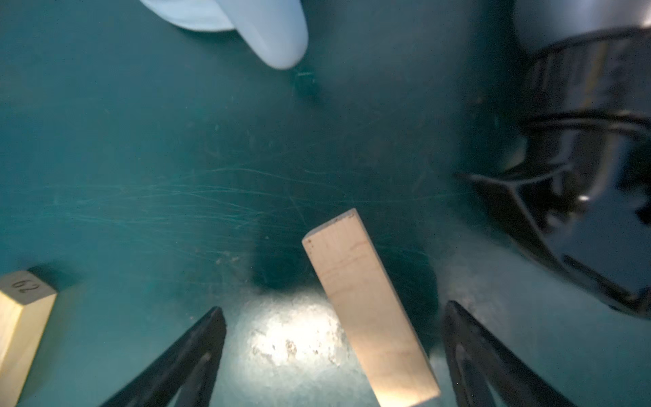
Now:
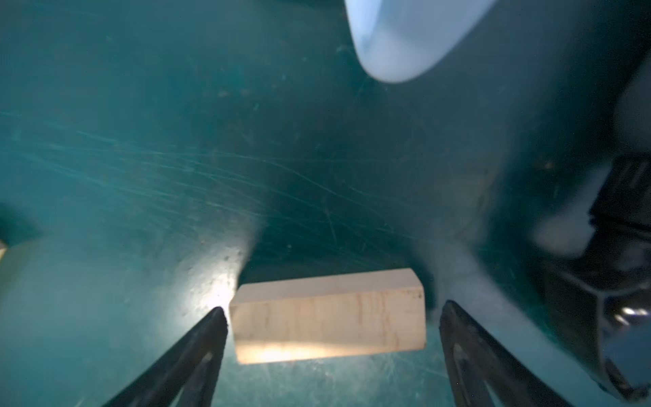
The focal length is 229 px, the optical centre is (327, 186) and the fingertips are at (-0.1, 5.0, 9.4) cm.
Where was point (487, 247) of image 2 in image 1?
[447, 192]
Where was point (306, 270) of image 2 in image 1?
[286, 256]
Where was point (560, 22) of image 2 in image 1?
out of view
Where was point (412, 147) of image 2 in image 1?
[349, 121]
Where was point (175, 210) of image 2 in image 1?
[171, 229]
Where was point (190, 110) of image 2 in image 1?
[170, 144]
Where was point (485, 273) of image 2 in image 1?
[455, 218]
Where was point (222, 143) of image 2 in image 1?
[197, 164]
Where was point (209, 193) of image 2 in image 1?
[194, 208]
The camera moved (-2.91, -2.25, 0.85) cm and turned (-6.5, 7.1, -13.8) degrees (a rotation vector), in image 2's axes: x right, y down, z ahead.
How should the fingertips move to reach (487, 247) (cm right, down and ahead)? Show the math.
Same point in image 1: (447, 192)
Lens distortion: small
With the camera's turn undone = (447, 192) rotated by (6.5, -7.1, 13.8) degrees = (411, 190)
Parallax in x = 411 − 487 = -76 px
Pixels from centre = 411 − 327 = 84 px
Depth = (focal length × move right − pixels from centre × move ahead) ÷ parallax = (229 × (-2.91) − 84 × 0.85) ÷ (-76) = (-666.39 − 71.4) ÷ (-76) = -737.79 ÷ (-76) = 9.7 cm
Right of the camera ≈ 6.8 cm
Down from the camera ≈ 2.4 cm
Offset = (right, down, depth) − fingertips = (6.8, 2.4, 9.7) − (-0.1, 5.0, 9.4) = (6.9, -2.6, 0.3) cm
Would the fingertips close on that exact spot? no
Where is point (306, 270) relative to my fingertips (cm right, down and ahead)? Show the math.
Same point in image 1: (286, 256)
Lens distortion: small
With the camera's turn undone = (286, 256) rotated by (6.5, -7.1, 13.8) degrees = (245, 215)
Parallax in x = 245 − 306 = -61 px
Pixels from centre = 245 − 327 = -82 px
Depth = (focal length × move right − pixels from centre × move ahead) ÷ parallax = (229 × (-2.91) − (-82) × 0.85) ÷ (-61) = (-666.39 − (-69.7)) ÷ (-61) = -596.69 ÷ (-61) = 9.8 cm
Right of the camera ≈ -0.9 cm
Down from the camera ≈ 3.3 cm
Offset = (right, down, depth) − fingertips = (-0.9, 3.3, 9.8) − (-0.1, 5.0, 9.4) = (-0.8, -1.7, 0.4) cm
Would the fingertips close on that exact spot? maybe
